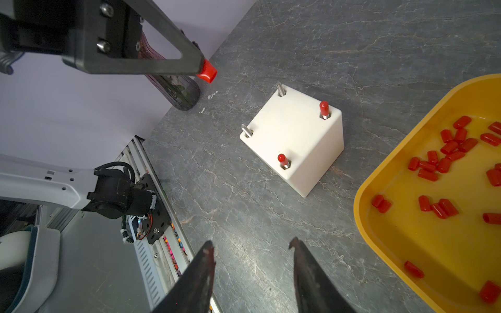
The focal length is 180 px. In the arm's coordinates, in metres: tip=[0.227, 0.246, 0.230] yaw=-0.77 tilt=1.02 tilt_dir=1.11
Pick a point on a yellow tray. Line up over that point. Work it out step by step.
Yellow tray: at (453, 247)
Spot straight below the gripper: (315, 253)
Gap right in the image ≈ 0.158 m
Gap up in the image ≈ 0.007 m
Image right, in the arm's axes = (cos(yaw), sin(yaw)) = (cos(-0.77), sin(-0.77)) = (0.718, -0.696)
Image up, in the arm's axes = (-sin(yaw), cos(yaw)) = (0.696, 0.718)
Move = gap right × image right + gap up × image up = 0.158 × (0.718, -0.696) + 0.007 × (0.696, 0.718) = (0.118, -0.105) m
Target = tip + move = (0.227, 0.246) + (0.118, -0.105) = (0.345, 0.141) m
Length of the move = √(0.118² + (-0.105)²) = 0.158 m
Already lined up (within 0.02 m)? 0.158 ≥ 0.02, so no
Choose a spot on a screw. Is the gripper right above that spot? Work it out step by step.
Screw: at (105, 11)
Spot straight below the gripper: (315, 253)
Gap right in the image ≈ -0.051 m
Gap up in the image ≈ 0.110 m
Image right, in the arm's axes = (cos(yaw), sin(yaw)) = (cos(-0.77), sin(-0.77)) = (0.718, -0.696)
Image up, in the arm's axes = (-sin(yaw), cos(yaw)) = (0.696, 0.718)
Move = gap right × image right + gap up × image up = -0.051 × (0.718, -0.696) + 0.110 × (0.696, 0.718) = (0.040, 0.114) m
Target = tip + move = (0.227, 0.246) + (0.040, 0.114) = (0.267, 0.360) m
Length of the move = √(0.040² + 0.114²) = 0.121 m
Lined up (within 0.02 m)? 0.121 ≥ 0.02, so no
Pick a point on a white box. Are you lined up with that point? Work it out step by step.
White box: at (289, 128)
Spot straight below the gripper: (315, 253)
Gap right in the image ≈ 0.004 m
Gap up in the image ≈ 0.142 m
Image right, in the arm's axes = (cos(yaw), sin(yaw)) = (cos(-0.77), sin(-0.77)) = (0.718, -0.696)
Image up, in the arm's axes = (-sin(yaw), cos(yaw)) = (0.696, 0.718)
Move = gap right × image right + gap up × image up = 0.004 × (0.718, -0.696) + 0.142 × (0.696, 0.718) = (0.102, 0.099) m
Target = tip + move = (0.227, 0.246) + (0.102, 0.099) = (0.329, 0.345) m
Length of the move = √(0.102² + 0.099²) = 0.142 m
Lined up (within 0.02 m)? 0.142 ≥ 0.02, so no
